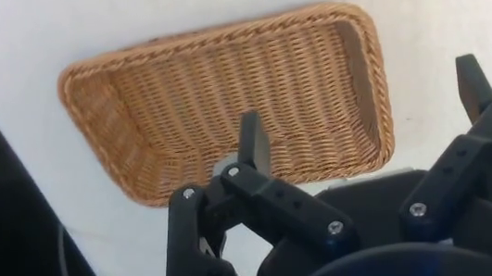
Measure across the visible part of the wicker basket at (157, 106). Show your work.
Real span ≈ 29.4 cm
Edge pixels: (89, 143), (385, 79)
Span in the image = √((385 − 89)² + (143 − 79)²) = 303 px
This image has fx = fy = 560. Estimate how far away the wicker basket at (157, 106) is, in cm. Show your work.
Depth = focal length × real span / span in the image = 560 × 29.4 / 303 = 54.3 cm
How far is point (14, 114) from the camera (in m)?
0.620
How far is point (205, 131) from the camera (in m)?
0.611
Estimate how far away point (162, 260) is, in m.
0.777
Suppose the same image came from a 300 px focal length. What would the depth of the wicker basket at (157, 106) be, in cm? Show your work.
Depth = focal length × real span / span in the image = 300 × 29.4 / 303 = 29.1 cm
